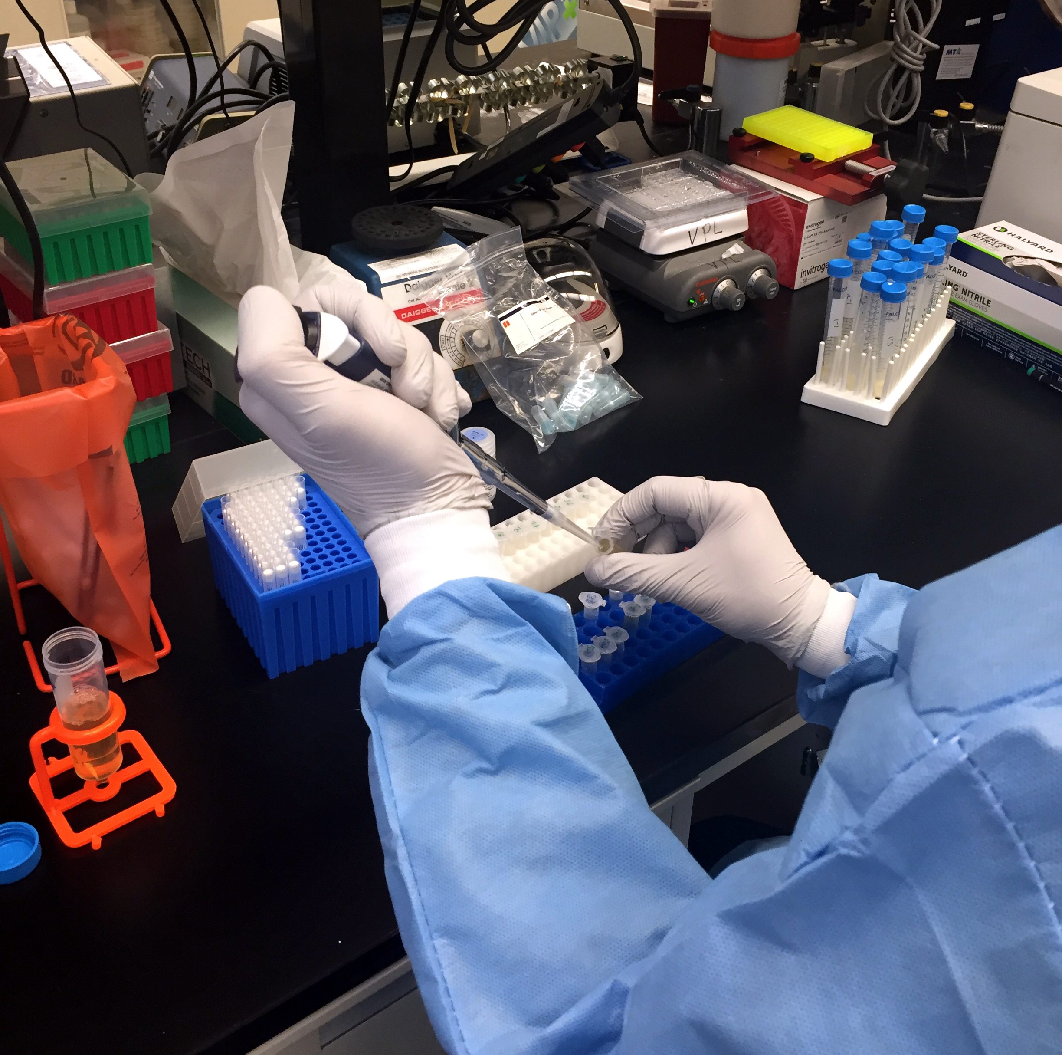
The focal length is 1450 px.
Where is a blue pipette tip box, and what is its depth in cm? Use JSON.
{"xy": [305, 601], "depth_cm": 79.8}
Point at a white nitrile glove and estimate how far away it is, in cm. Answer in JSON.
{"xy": [373, 439], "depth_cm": 73.1}
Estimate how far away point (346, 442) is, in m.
0.731
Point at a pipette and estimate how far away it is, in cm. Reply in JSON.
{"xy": [378, 375], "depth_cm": 78.4}
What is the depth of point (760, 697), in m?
0.808
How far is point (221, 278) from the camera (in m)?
0.978
